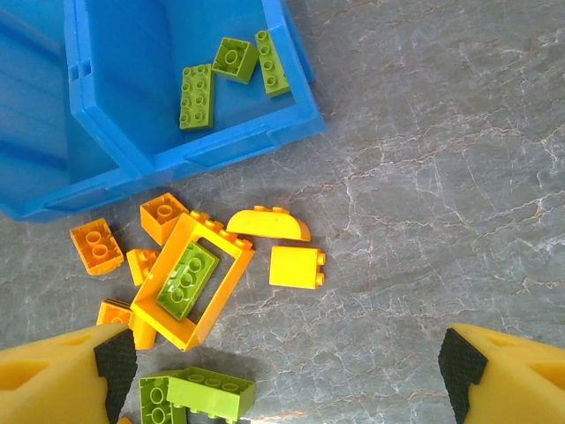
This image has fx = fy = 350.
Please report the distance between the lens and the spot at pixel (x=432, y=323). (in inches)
about 10.0 in

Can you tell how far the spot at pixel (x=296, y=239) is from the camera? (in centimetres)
about 26.8 cm

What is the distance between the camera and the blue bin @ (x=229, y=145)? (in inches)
about 10.5 in

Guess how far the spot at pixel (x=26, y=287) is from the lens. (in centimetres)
about 38.2 cm

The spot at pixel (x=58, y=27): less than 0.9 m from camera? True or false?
true

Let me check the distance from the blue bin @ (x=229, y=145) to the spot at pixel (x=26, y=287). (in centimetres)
about 30.5 cm

